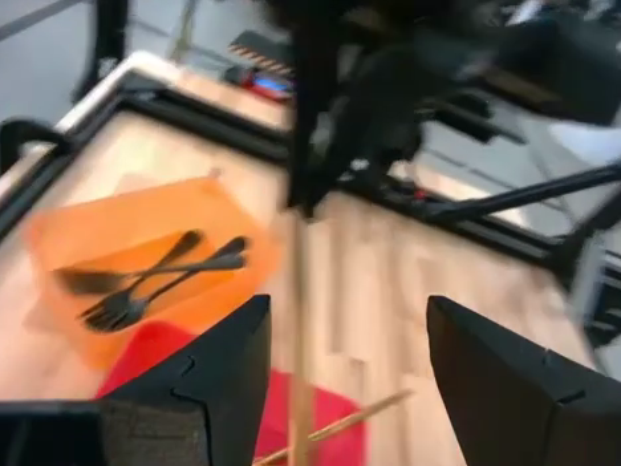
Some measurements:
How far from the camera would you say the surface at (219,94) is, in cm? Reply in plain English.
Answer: Along the camera's viewing axis, the surface at (219,94) is 70.2 centimetres out.
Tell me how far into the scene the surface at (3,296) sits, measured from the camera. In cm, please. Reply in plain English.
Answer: The z-distance from the camera to the surface at (3,296) is 34.9 centimetres.
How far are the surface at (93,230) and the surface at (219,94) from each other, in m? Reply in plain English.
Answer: The segment joining the surface at (93,230) and the surface at (219,94) has a length of 0.388 metres.
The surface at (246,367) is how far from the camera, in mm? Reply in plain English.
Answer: The distance from the camera to the surface at (246,367) is 76 millimetres.
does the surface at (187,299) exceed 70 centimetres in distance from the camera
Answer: nope
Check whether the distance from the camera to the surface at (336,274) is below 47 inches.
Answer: yep
